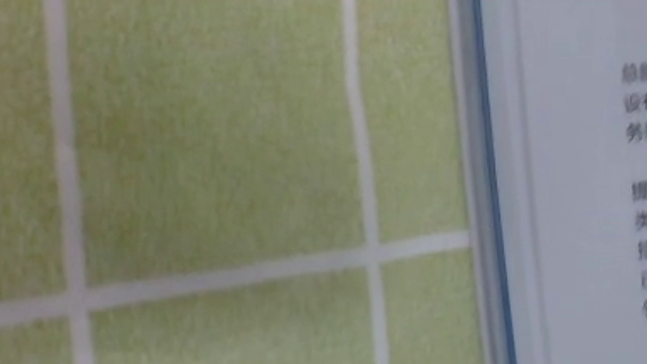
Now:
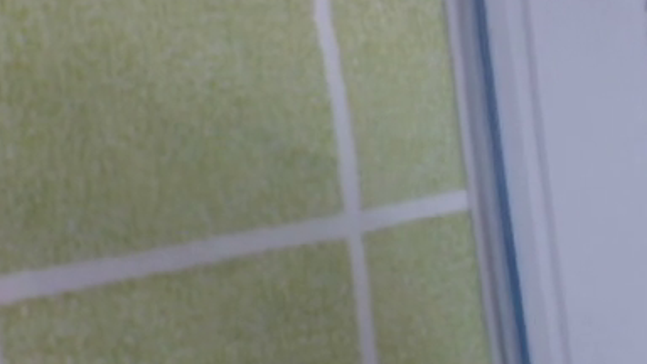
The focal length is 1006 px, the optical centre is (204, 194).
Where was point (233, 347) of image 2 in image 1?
[273, 354]
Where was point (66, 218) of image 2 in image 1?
[147, 243]
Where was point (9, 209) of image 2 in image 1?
[104, 234]
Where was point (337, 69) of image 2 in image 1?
[364, 128]
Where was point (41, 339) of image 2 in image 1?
[125, 339]
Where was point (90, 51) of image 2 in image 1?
[170, 110]
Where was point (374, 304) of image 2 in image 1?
[388, 323]
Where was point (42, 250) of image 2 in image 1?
[128, 268]
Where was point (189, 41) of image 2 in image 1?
[246, 103]
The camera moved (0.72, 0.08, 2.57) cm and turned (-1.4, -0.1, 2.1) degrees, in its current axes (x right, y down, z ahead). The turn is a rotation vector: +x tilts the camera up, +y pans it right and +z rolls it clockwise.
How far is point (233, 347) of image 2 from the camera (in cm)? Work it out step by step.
In image 1: (273, 354)
Lens distortion: small
With the camera's turn undone = (273, 354) rotated by (1.4, 0.1, -2.1) degrees = (280, 326)
Parallax in x = 280 - 233 = 47 px
Pixels from centre = 280 - 204 = 76 px
Depth = (focal length * move right - pixels from centre * move ahead) / parallax = (1006 * 0.72 - 76 * 2.57) / 47 = (724.32 - 195.32) / 47 = 529 / 47 = 11.3 cm
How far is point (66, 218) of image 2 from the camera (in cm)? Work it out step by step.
In image 1: (147, 243)
Lens distortion: small
With the camera's turn undone = (147, 243) rotated by (1.4, 0.1, -2.1) degrees = (150, 220)
Parallax in x = 150 - 66 = 84 px
Pixels from centre = 150 - 204 = -54 px
Depth = (focal length * move right - pixels from centre * move ahead) / parallax = (1006 * 0.72 - (-54) * 2.57) / 84 = (724.32 - (-138.78)) / 84 = 863.1 / 84 = 10.3 cm
